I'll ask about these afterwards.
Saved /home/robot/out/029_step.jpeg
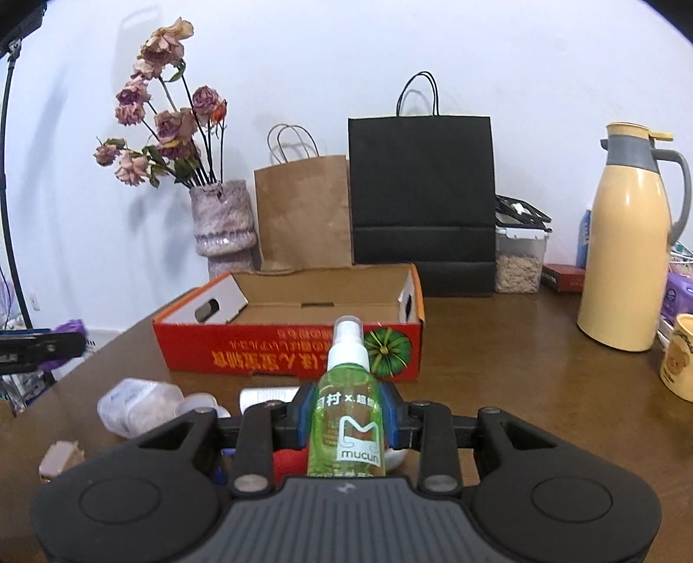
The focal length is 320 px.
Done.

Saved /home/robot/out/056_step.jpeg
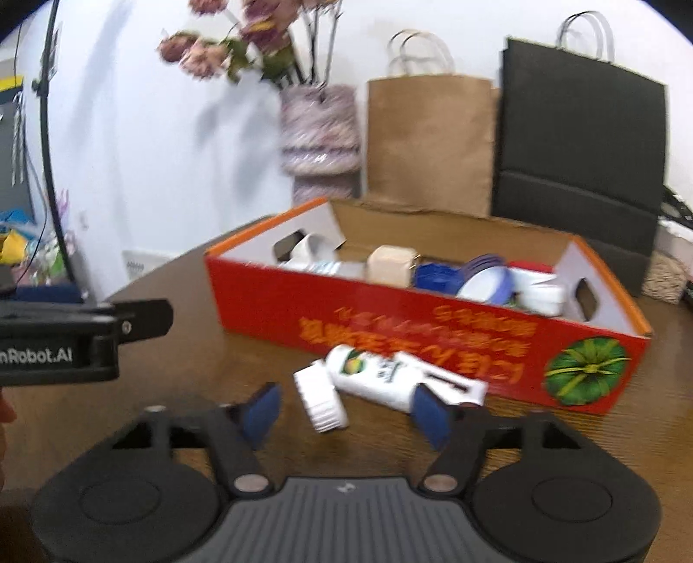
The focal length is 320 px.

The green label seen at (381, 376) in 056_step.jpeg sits 18.5 centimetres from the camera.
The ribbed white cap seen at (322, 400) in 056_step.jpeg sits 15.8 centimetres from the camera.
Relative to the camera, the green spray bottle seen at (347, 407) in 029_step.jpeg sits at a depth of 11.3 centimetres.
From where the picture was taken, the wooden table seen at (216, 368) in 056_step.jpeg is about 22.6 centimetres away.
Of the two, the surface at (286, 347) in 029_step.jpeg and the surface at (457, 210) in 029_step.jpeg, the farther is the surface at (457, 210) in 029_step.jpeg.
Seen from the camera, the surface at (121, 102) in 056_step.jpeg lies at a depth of 66.2 centimetres.
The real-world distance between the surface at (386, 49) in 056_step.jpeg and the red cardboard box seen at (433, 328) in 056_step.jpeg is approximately 50.4 centimetres.
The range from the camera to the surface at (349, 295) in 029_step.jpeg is 54.0 centimetres.
